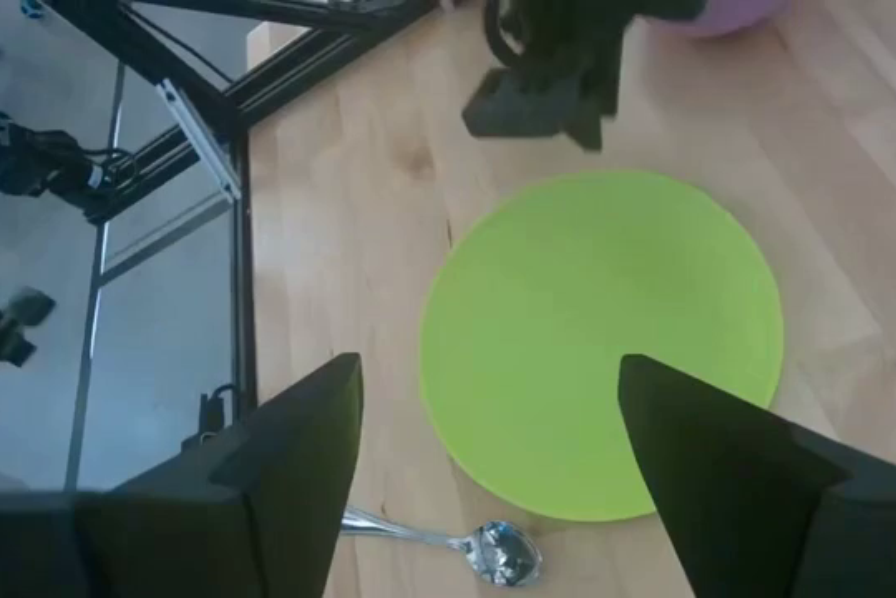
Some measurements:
Along the gripper's pointing direction, the plate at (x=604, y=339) lies ahead of the fingertips by 24.9 cm.
The side-to-side move that centers the gripper on the plate is 10.1 cm to the right.
